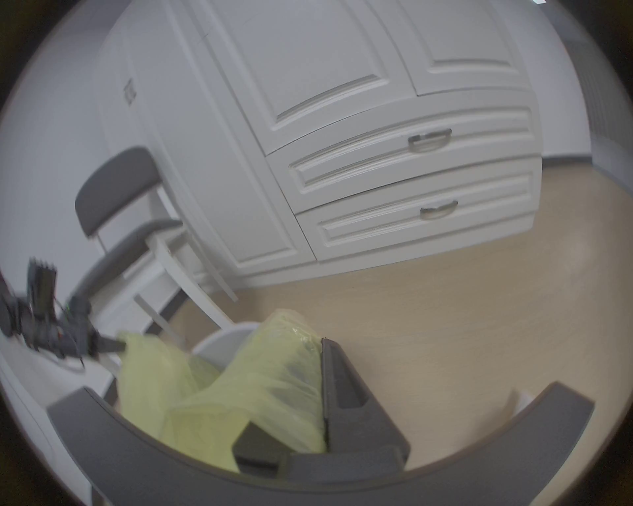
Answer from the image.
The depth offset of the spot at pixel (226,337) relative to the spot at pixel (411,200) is -18.4cm.
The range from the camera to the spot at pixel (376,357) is 32.5cm.
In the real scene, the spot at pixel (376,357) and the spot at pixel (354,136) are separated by 49.6cm, point to point.
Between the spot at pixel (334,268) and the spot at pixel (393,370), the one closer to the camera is the spot at pixel (393,370).
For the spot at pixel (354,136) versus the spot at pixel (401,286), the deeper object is the spot at pixel (401,286).
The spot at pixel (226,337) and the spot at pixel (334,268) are 43.3cm apart.
